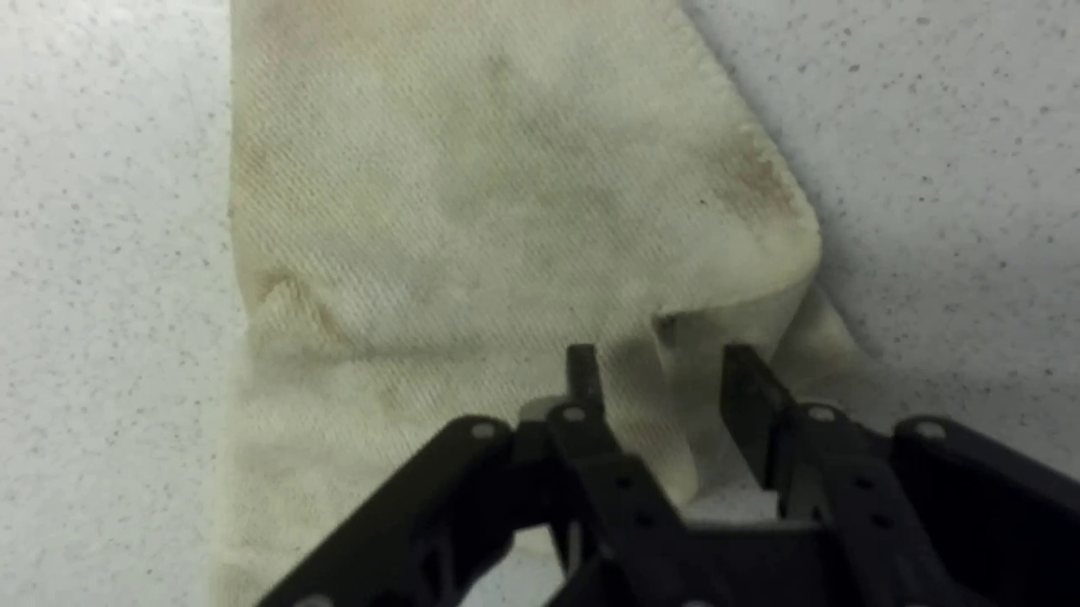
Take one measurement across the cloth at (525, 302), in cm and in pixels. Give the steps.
Physical size ≈ 17.9 cm
Endpoints: (244, 302), (826, 302)
Apparent size = 826 - 244 = 582 px
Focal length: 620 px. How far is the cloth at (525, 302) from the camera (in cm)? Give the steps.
Distance = focal length * physical size / apparent size = 620 * 17.9 / 582 = 19.1 cm
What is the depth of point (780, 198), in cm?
17.3
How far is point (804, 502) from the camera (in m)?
0.110
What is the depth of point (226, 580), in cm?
22.9
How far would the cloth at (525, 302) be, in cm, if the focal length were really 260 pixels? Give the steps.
Distance = focal length * physical size / apparent size = 260 * 17.9 / 582 = 8.0 cm
